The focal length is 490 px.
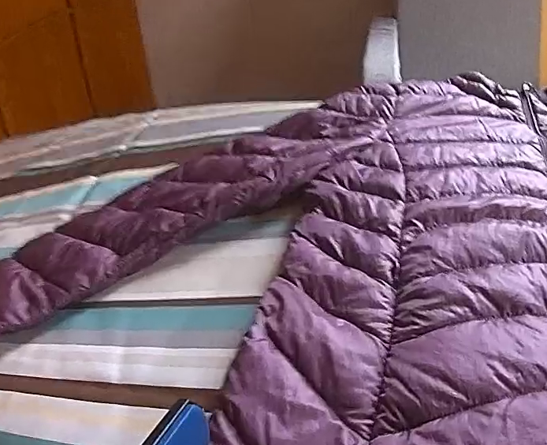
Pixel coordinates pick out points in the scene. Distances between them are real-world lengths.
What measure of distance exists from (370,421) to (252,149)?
32.9 cm

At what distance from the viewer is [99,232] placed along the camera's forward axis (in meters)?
0.432

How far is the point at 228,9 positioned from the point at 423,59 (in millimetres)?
764

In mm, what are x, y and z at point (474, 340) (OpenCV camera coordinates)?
(105, 63, 237)

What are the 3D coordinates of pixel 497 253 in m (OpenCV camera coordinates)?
(0.146, 0.019, 0.295)

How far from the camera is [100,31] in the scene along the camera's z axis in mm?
1482

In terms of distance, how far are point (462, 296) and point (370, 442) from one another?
106 millimetres

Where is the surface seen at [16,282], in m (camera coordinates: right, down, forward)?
(-0.233, 0.046, 0.388)

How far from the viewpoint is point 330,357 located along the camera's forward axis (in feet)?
0.832

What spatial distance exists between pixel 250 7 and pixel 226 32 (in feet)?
0.425

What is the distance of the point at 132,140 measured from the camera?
2.169ft

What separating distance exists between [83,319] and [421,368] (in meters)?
0.270

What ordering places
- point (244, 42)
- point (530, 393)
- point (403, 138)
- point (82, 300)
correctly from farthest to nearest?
point (244, 42) > point (403, 138) > point (82, 300) > point (530, 393)

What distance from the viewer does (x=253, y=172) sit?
0.445 m

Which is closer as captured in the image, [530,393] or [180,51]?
[530,393]

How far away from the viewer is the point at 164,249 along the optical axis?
40.7 cm

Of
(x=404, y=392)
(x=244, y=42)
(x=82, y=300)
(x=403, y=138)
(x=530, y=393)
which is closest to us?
(x=530, y=393)

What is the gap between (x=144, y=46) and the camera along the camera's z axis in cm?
175.4

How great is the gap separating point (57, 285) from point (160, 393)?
15.4 centimetres

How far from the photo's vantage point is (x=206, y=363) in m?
0.311

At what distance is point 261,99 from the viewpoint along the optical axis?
68.36 inches

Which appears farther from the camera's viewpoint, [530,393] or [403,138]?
[403,138]

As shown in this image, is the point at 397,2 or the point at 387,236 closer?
the point at 387,236
